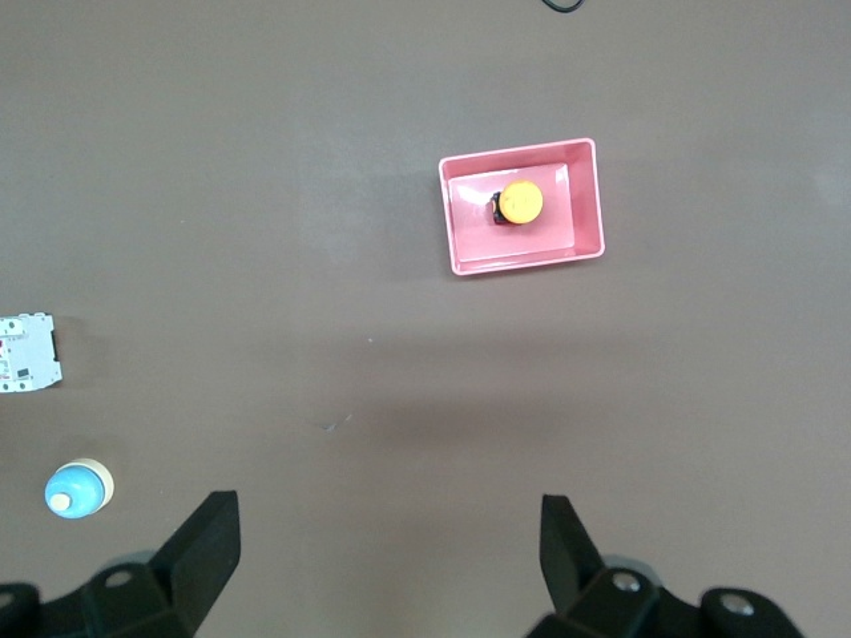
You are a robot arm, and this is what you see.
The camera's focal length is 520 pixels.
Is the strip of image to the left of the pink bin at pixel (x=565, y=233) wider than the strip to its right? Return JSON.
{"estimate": "yes"}

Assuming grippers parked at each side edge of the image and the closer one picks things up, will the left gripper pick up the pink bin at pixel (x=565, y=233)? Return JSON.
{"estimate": "no"}

